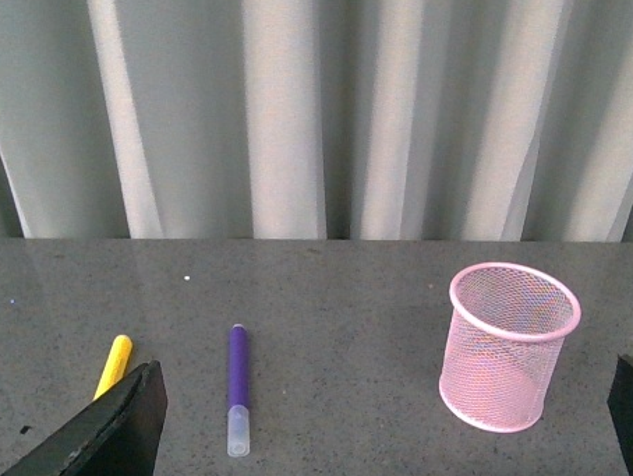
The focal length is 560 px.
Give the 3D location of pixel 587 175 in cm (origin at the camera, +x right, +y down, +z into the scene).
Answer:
(31.7, -7.3, 64.5)

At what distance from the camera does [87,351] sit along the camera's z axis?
48.2 centimetres

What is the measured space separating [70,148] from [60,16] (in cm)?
13.8

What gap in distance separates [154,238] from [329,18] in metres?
0.31

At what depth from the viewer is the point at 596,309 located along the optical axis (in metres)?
0.55

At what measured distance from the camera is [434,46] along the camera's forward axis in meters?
0.56

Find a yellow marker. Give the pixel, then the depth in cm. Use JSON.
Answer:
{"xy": [113, 363], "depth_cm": 45.0}

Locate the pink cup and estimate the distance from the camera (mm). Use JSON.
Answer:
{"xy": [506, 346], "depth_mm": 359}

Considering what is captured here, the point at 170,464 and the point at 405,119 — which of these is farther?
the point at 405,119

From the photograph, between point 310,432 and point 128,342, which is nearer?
point 310,432

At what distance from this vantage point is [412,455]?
383 millimetres

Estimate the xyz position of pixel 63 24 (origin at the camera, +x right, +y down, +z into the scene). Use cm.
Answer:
(-25.5, -21.5, 57.3)

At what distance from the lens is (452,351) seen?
407mm

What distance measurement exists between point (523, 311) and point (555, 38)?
281mm

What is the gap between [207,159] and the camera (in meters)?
0.64

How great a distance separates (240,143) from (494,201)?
29.9 cm

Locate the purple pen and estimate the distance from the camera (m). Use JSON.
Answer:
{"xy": [236, 385], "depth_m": 0.432}

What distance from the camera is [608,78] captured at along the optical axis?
23.36 inches

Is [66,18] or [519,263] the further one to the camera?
[519,263]

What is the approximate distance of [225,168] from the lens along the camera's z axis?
0.66 metres
